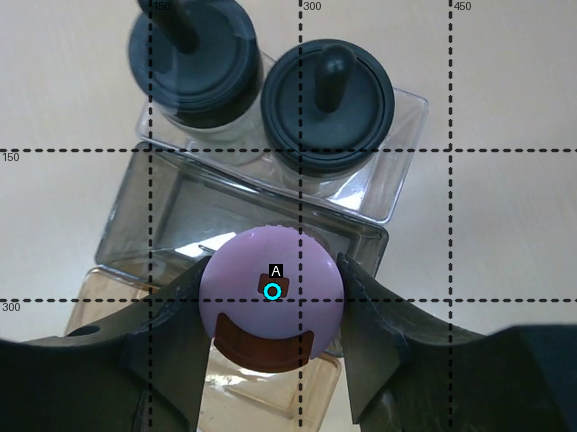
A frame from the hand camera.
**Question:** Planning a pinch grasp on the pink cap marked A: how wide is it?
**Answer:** 47 millimeters

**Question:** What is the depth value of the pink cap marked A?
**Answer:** 113 millimeters

